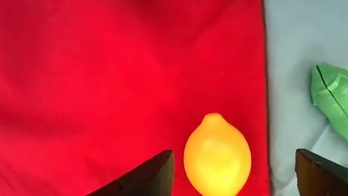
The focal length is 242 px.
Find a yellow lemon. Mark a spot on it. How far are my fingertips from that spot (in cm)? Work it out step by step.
Where the fingertips would meet: at (227, 160), depth: about 11.0 cm
Yellow lemon: at (217, 160), depth: about 14.2 cm
Forward = object depth - fingertip depth = 14.2 - 11.0 = 3.2 cm
Right of the fingertips: about -0.3 cm
Down from the fingertips: about 0.6 cm
Straight-line distance = sqrt(forward^2 + right^2 + down^2) = sqrt(3.2^2 + (-0.3)^2 + 0.6^2) = 3.3 cm
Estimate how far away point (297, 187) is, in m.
0.087
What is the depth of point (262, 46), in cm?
18.2
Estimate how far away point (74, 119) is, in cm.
15.7
